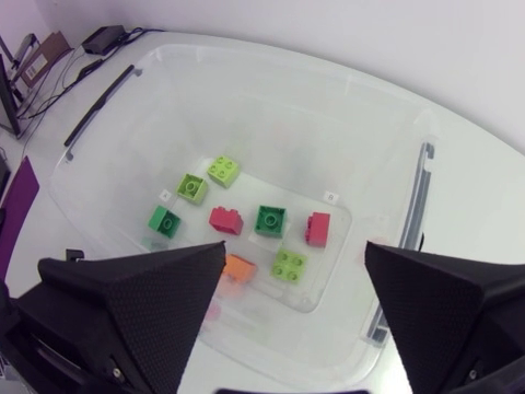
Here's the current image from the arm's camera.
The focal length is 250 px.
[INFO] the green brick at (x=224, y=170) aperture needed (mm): 35
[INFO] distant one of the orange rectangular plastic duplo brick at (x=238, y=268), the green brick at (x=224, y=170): green brick
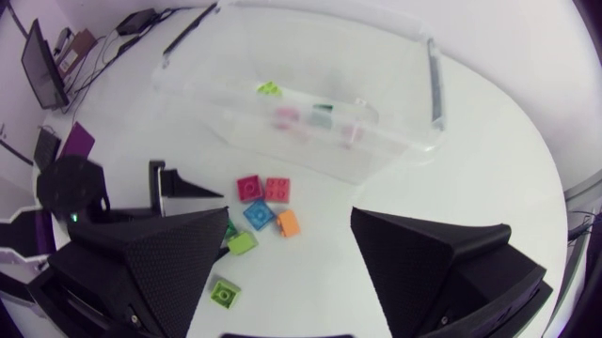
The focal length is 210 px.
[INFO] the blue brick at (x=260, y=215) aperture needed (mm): 30
